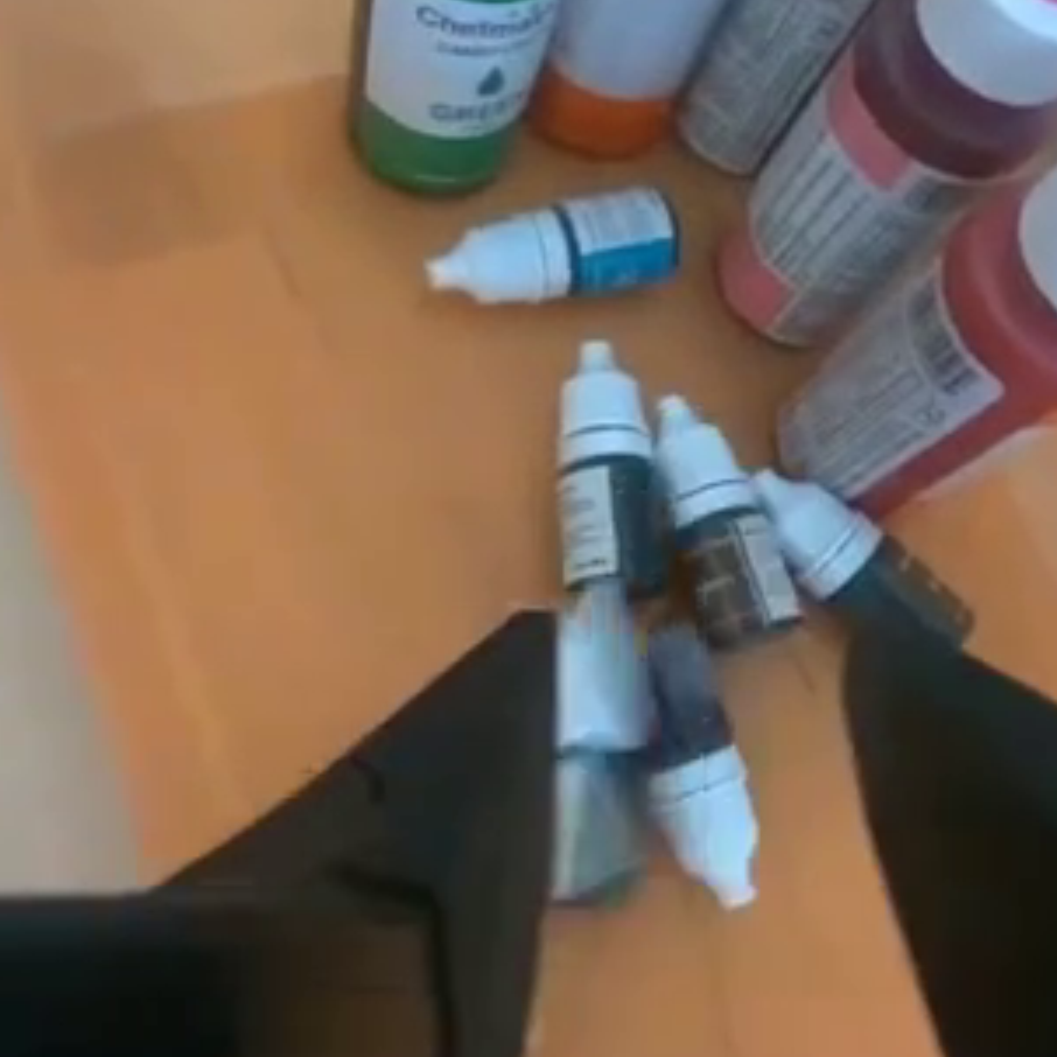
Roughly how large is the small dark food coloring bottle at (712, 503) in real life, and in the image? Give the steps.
Physical span ≈ 4.8 cm
Endpoints: (677, 397), (758, 639)
Span in the image = √((758 − 677)² + (639 − 397)²) = 255 px
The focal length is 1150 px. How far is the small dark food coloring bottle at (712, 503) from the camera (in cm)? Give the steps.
Distance from the camera = focal length × physical span ÷ span in the image = 1150 × 4.8 ÷ 255 = 21.6 cm
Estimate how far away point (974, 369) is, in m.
0.170
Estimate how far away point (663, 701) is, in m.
0.193
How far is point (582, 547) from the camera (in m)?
0.197
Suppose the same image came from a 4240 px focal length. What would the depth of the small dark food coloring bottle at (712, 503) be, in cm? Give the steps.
Distance from the camera = focal length × physical span ÷ span in the image = 4240 × 4.8 ÷ 255 = 79.8 cm
